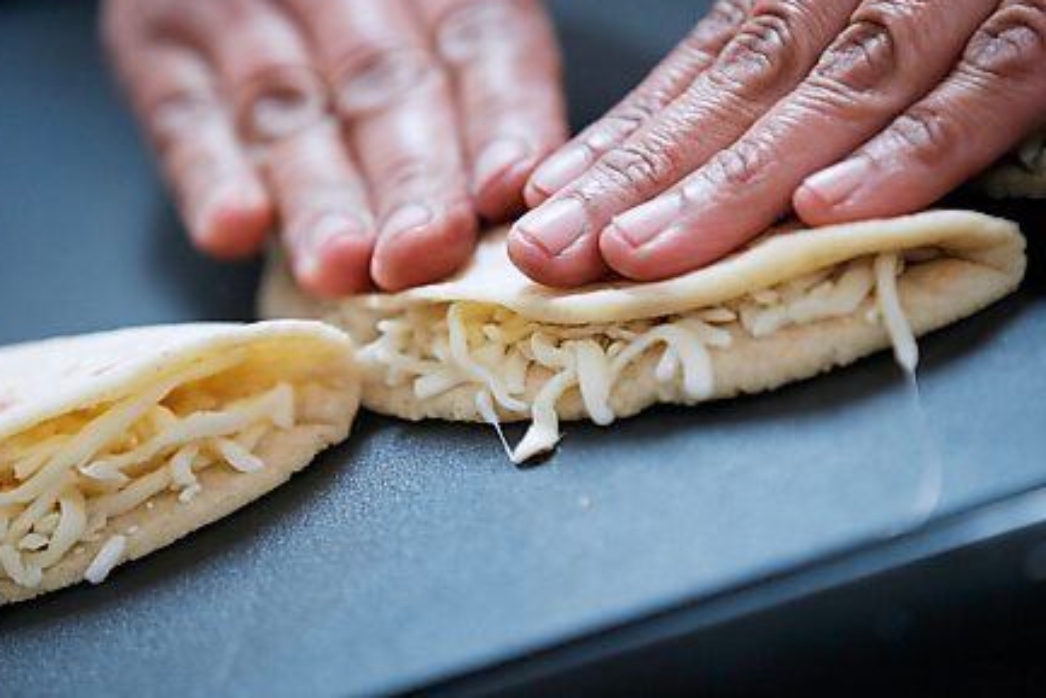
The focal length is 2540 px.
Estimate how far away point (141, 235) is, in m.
0.634
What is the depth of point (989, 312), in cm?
49.1
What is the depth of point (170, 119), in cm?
64.1
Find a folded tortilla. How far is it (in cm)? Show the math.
Position in the image: (665, 320)
Edges: (266, 312), (1020, 276)
Size in the image = √((1020 − 266)² + (312 − 276)²) = 755 px
Actual size ≈ 14.5 cm
Depth = focal length × actual size ÷ size in the image = 2540 × 14.5 ÷ 755 = 48.8 cm
